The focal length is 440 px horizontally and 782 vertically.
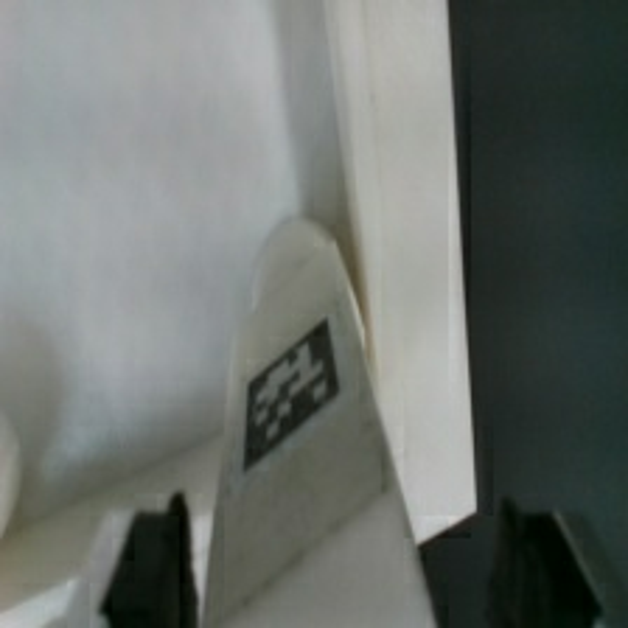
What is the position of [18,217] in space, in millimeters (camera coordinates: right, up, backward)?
(-92, 16, -135)

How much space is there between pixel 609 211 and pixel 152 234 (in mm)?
156

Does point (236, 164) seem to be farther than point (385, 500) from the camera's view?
Yes

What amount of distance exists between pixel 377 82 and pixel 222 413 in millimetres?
84

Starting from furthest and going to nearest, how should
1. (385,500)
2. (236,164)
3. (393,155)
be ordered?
(236,164), (393,155), (385,500)

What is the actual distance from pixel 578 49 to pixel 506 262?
4.4 cm

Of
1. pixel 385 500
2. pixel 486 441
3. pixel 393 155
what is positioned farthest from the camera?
pixel 486 441

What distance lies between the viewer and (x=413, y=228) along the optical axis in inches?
4.81

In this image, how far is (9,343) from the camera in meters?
0.143

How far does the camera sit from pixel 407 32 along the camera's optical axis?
11.1 cm

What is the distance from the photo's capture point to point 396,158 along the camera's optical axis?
0.118 m

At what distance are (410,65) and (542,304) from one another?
83 mm

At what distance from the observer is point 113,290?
0.143 meters

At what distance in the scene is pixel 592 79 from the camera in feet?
0.481

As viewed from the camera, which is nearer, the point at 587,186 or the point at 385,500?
the point at 385,500

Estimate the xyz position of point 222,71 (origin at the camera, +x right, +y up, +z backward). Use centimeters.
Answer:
(-2.9, 4.0, -13.3)

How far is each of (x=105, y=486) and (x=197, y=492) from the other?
0.129 feet

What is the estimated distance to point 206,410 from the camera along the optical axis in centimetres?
15.5

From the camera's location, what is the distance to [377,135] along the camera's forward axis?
0.116 meters

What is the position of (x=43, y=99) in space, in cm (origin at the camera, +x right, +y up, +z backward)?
(-8.0, 3.4, -12.9)

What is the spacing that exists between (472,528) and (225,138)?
128 millimetres

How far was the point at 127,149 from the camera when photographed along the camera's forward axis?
13.5 centimetres

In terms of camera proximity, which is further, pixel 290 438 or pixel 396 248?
pixel 396 248
